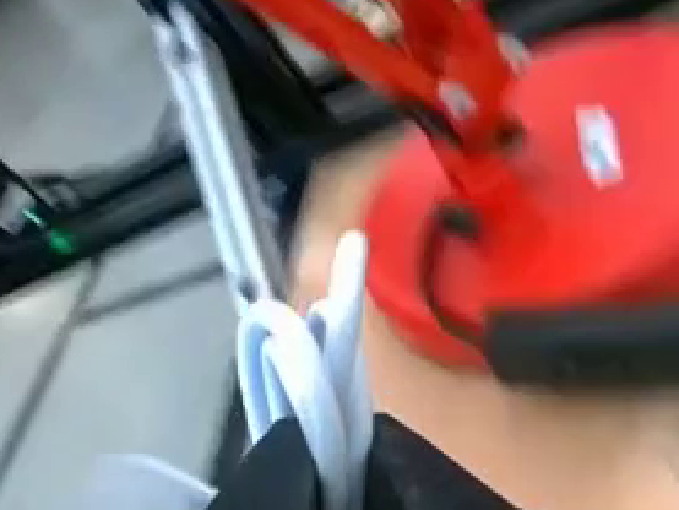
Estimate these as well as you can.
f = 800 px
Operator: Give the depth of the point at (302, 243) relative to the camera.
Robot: Approx. 38.6 cm
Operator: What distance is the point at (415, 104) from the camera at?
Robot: Approx. 24.8 cm
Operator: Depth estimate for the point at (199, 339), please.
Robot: Approx. 187.4 cm
